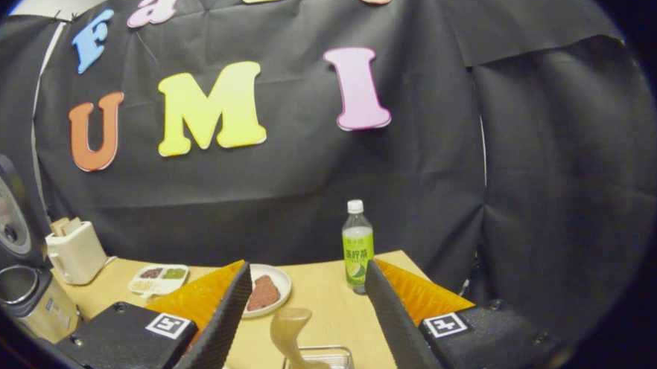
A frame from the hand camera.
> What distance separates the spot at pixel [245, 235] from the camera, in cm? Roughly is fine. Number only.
68
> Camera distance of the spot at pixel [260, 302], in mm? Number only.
408
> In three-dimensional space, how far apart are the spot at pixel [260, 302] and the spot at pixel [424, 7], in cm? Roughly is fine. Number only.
120
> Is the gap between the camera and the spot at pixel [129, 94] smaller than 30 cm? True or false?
false
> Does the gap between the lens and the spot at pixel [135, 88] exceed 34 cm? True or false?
true
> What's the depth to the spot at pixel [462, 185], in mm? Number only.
746
